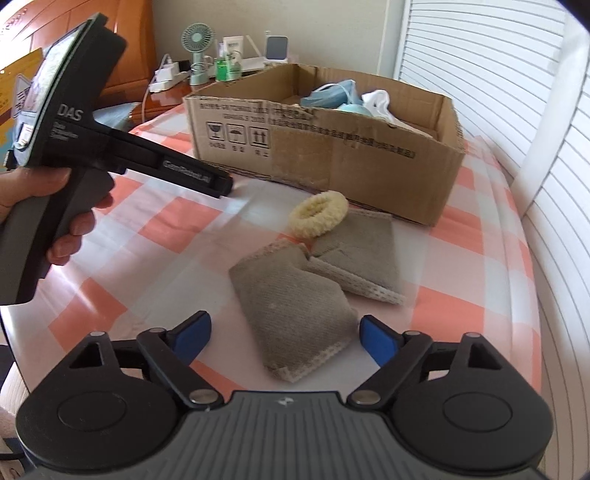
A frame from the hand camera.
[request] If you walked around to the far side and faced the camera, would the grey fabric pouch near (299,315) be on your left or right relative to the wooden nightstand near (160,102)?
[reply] left
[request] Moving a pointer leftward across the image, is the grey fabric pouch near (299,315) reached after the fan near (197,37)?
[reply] no
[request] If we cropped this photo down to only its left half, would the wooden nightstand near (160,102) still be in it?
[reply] yes
